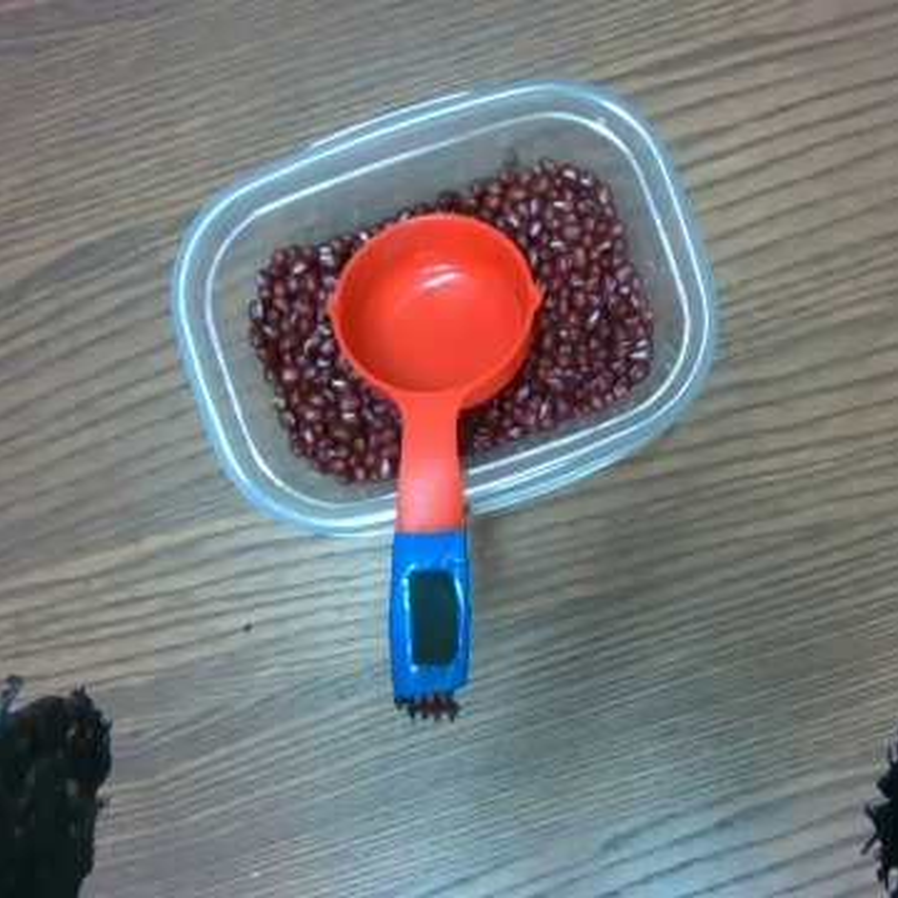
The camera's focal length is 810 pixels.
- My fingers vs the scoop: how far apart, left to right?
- 2.4 cm left
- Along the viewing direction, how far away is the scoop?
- 27.6 cm
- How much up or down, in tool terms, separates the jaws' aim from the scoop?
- 0.2 cm up
